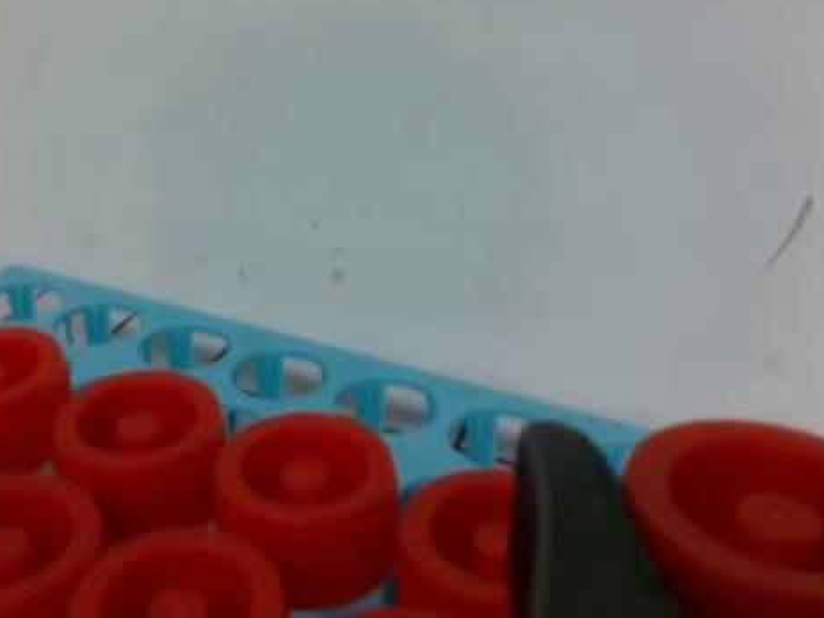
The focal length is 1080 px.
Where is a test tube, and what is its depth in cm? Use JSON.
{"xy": [306, 479], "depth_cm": 18.4}
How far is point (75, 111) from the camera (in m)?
0.457
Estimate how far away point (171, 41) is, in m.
0.422
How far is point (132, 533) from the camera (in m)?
0.184
